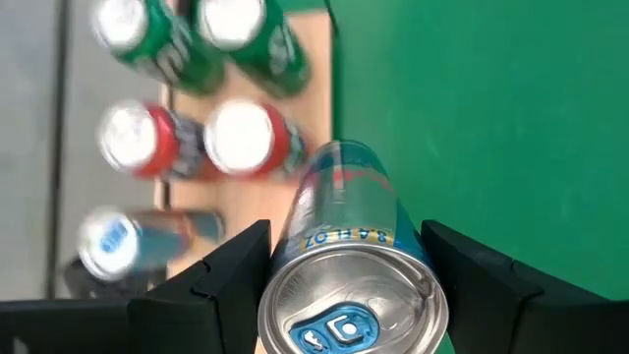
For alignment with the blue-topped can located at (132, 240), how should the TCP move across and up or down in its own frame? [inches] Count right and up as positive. (-6.0, -2.8)
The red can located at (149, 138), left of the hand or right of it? left
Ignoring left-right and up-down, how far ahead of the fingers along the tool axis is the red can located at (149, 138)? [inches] 6.1
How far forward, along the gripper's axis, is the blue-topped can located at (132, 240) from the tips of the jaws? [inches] 4.6
